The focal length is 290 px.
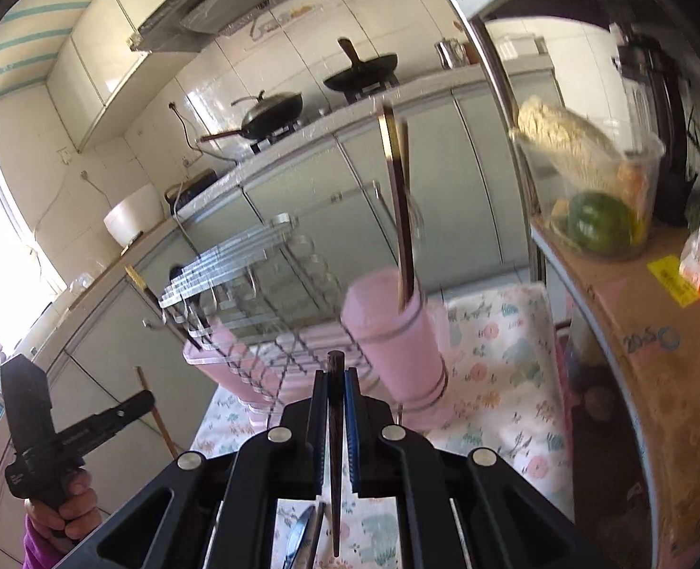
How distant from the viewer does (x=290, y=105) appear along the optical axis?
100.8 cm

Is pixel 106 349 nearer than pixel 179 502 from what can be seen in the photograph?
No

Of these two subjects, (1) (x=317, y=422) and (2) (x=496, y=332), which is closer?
(1) (x=317, y=422)

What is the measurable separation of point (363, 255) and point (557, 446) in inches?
37.00

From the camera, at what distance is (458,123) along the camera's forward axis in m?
0.74

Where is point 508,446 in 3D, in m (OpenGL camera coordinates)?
(0.151, -0.147, -0.213)

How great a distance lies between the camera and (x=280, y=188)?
0.95 metres

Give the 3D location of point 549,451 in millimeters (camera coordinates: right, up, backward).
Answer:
(177, -139, -179)

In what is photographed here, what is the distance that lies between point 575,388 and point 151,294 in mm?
791

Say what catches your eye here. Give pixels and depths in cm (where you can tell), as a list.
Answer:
- floral cloth (495,362): 28.6 cm
- cardboard-topped shelf (633,324)
- wire dish rack (253,286)
- dark brown chopstick (335,433): 11.2 cm
- spoon (296,535): 21.9 cm

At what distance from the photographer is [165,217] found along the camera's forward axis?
3.877 feet

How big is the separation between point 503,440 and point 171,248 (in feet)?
4.03

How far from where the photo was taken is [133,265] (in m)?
0.83

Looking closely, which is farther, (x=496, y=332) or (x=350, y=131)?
(x=350, y=131)

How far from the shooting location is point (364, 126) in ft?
2.62

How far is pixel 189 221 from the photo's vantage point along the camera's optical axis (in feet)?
3.49

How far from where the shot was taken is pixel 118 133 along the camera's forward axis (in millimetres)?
1251

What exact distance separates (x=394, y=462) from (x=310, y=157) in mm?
940
